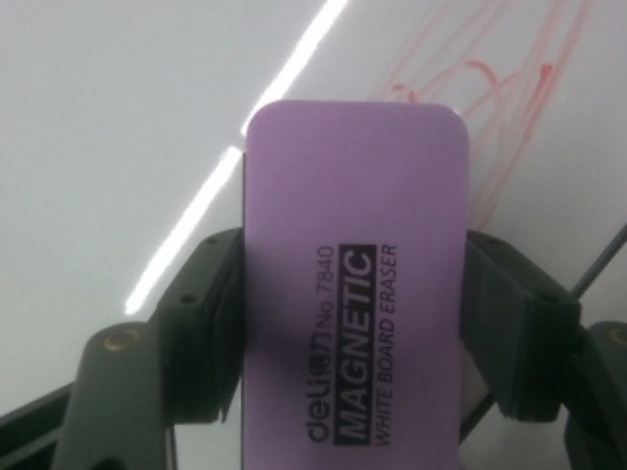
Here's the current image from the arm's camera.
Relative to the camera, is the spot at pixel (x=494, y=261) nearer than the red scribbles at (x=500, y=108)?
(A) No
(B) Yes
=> (B) Yes
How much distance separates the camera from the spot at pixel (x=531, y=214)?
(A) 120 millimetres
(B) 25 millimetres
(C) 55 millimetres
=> (A) 120 millimetres
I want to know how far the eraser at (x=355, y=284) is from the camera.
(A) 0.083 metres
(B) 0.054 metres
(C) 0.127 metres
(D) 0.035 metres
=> (A) 0.083 metres
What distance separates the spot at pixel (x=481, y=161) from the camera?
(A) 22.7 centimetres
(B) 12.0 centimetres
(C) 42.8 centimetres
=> (B) 12.0 centimetres
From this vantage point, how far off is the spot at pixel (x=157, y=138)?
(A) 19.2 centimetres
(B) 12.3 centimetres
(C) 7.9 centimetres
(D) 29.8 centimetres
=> (B) 12.3 centimetres
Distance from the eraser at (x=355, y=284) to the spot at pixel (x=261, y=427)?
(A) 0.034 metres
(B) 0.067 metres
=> (A) 0.034 metres
